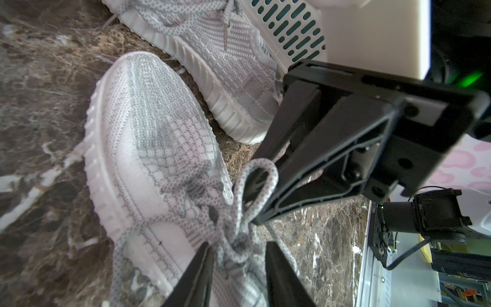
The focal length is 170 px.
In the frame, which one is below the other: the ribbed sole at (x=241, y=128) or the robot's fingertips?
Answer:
the robot's fingertips
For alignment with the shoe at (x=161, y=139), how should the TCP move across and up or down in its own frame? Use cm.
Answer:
5.7 cm to the left and 4.0 cm up
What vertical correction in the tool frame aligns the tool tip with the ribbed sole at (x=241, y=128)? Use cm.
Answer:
3.0 cm up
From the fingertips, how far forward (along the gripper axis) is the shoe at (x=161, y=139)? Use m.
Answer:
0.054 m
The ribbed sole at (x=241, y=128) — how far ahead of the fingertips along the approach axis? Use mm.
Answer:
104 mm
